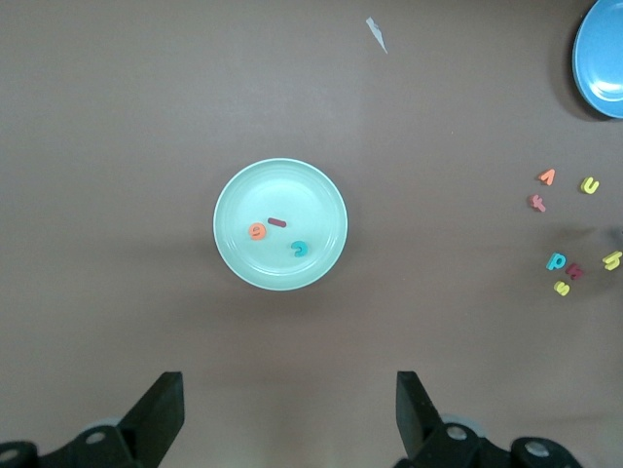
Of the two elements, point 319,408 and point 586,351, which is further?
point 586,351

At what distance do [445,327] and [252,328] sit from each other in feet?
1.084

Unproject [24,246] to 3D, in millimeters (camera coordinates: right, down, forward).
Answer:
(-420, 11, 542)

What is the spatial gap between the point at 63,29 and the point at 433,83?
52.1cm

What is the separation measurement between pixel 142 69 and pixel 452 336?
64.3cm

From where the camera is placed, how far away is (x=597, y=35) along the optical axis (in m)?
0.578

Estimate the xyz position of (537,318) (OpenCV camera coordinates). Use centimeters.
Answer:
(40.2, 14.4, 67.5)

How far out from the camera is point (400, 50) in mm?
556

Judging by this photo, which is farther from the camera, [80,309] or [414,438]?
[80,309]

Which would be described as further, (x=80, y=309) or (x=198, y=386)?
(x=198, y=386)

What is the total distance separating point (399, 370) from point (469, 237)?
25.8 cm

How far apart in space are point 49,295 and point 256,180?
0.355 m

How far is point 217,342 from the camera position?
607 mm

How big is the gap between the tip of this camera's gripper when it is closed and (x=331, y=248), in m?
0.423

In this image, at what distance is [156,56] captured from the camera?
516 millimetres

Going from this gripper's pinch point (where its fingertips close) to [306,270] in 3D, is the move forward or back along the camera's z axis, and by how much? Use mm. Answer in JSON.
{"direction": "forward", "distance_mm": 422}

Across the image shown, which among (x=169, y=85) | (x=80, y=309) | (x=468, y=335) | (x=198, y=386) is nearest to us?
(x=169, y=85)

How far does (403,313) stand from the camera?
63.9cm

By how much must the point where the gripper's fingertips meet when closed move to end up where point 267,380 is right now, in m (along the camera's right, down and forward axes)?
(-0.069, 0.176, 0.466)

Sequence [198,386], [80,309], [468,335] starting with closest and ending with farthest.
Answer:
[80,309] → [198,386] → [468,335]

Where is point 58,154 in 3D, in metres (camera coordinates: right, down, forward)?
(-0.359, -0.117, 0.524)

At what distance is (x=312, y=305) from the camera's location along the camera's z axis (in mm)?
615

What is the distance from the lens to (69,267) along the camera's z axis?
556 mm

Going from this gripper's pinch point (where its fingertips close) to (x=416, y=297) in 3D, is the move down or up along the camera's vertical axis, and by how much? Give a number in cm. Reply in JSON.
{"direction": "down", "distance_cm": 3.8}

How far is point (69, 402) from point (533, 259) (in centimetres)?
80.4

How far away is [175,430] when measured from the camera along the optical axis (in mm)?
142

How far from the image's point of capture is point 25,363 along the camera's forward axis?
574 millimetres
